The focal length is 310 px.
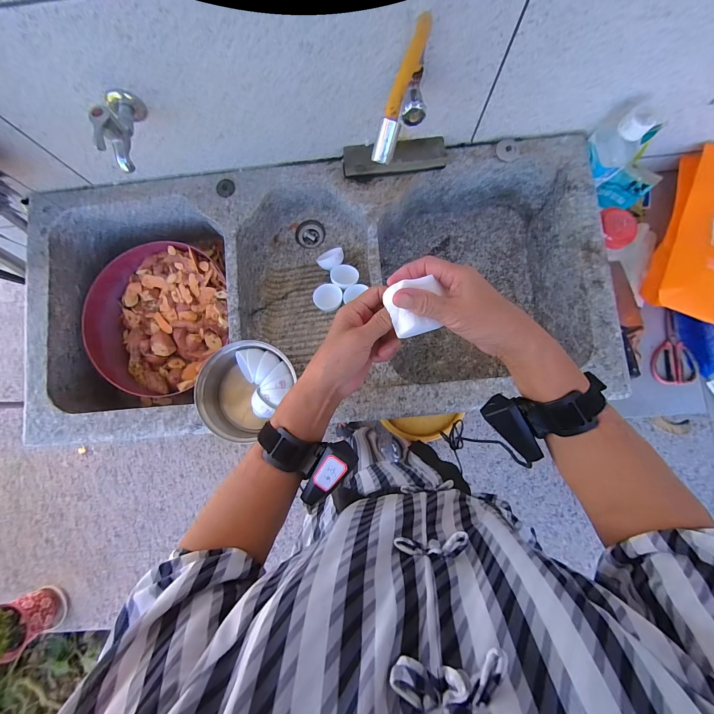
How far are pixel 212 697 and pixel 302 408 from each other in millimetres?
201

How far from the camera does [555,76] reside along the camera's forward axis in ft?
1.71

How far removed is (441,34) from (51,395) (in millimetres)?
938

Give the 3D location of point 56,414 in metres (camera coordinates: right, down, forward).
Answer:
(-0.603, 0.116, 0.627)

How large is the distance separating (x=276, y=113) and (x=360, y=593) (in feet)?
2.24

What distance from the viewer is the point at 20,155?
0.57 metres

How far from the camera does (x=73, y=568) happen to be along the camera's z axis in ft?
4.35

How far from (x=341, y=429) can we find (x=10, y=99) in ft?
3.88

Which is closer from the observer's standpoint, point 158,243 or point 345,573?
point 345,573

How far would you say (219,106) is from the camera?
51.7cm

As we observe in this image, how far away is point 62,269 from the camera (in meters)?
0.68

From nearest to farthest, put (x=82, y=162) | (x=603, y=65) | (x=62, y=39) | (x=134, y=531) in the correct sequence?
(x=62, y=39), (x=603, y=65), (x=82, y=162), (x=134, y=531)

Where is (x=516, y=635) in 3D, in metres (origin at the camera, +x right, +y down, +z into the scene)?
(0.091, 0.159, 0.178)

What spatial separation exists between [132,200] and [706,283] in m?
1.22

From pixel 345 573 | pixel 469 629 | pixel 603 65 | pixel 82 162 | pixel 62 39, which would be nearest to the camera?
pixel 469 629

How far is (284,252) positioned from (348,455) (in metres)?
0.56

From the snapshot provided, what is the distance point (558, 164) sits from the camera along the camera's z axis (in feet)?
2.10

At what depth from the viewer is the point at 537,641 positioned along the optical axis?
17.1 cm

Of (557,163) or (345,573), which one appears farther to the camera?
(557,163)

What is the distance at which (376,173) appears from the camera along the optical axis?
0.63 m

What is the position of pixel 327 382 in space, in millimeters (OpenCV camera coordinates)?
(-30, 26, 317)

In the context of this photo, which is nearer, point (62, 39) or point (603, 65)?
point (62, 39)

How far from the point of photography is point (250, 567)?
0.28 metres
